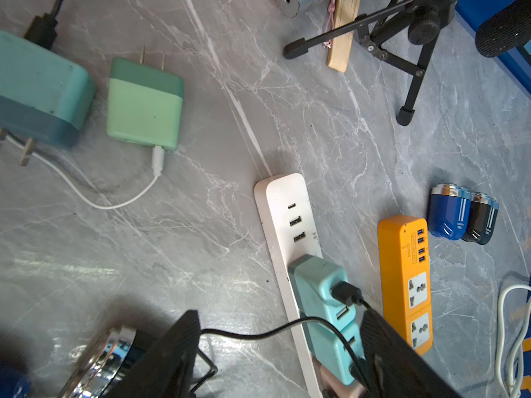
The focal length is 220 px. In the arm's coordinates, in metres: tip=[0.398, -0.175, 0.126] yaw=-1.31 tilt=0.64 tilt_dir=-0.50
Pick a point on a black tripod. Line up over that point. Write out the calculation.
Black tripod: at (425, 15)
Going straight down, the gripper lands at: (224, 254)
Error right in the image ≈ 0.136 m
Error up in the image ≈ 0.178 m
Image right, in the arm's axes = (cos(yaw), sin(yaw)) = (cos(-1.31), sin(-1.31)) = (0.258, -0.966)
Image up, in the arm's axes = (-sin(yaw), cos(yaw)) = (0.966, 0.258)
Move = error right * image right + error up * image up = 0.136 * (0.258, -0.966) + 0.178 * (0.966, 0.258) = (0.207, -0.085) m
New position = tip + move = (0.398, -0.175) + (0.207, -0.085) = (0.605, -0.260) m
Distance to move = sqrt(0.207^2 + (-0.085)^2) = 0.224 m
Lined up before the move (within 0.02 m)? 0.224 >= 0.02, so no
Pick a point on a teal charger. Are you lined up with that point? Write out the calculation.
Teal charger: at (31, 90)
Going straight down, the gripper lands at: (224, 254)
Error right in the image ≈ -0.109 m
Error up in the image ≈ 0.104 m
Image right, in the arm's axes = (cos(yaw), sin(yaw)) = (cos(-1.31), sin(-1.31)) = (0.258, -0.966)
Image up, in the arm's axes = (-sin(yaw), cos(yaw)) = (0.966, 0.258)
Move = error right * image right + error up * image up = -0.109 * (0.258, -0.966) + 0.104 * (0.966, 0.258) = (0.072, 0.132) m
New position = tip + move = (0.398, -0.175) + (0.072, 0.132) = (0.470, -0.043) m
Distance to move = sqrt(0.072^2 + 0.132^2) = 0.150 m
Lined up (within 0.02 m)? 0.150 >= 0.02, so no
